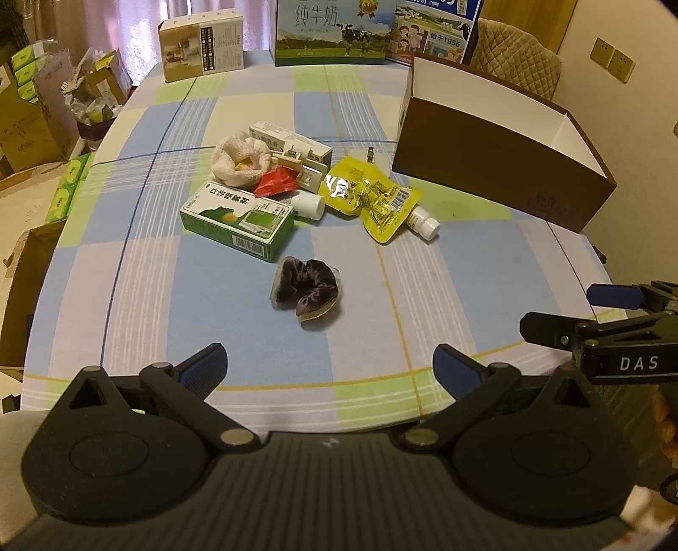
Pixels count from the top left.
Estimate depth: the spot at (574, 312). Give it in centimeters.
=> Roughly 32.0 centimeters from the viewpoint.
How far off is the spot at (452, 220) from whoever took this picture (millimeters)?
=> Maybe 383 millimeters.
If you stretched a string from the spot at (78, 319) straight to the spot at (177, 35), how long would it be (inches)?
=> Around 22.5 inches, point to point.
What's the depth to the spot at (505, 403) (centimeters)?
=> Roughly 7.5 centimeters from the viewpoint.
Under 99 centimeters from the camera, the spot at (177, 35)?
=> yes
